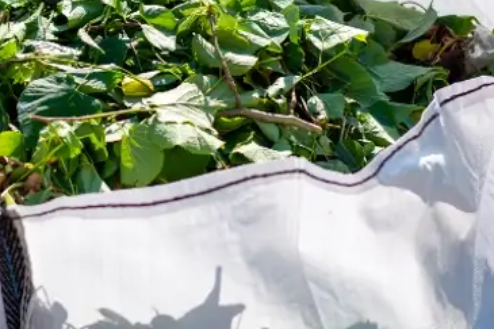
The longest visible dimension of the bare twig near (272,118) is 0.4ft.
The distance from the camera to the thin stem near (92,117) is 7.3ft.
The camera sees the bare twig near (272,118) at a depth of 7.5ft.
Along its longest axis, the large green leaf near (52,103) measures 0.3ft.
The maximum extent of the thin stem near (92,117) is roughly 0.5ft.
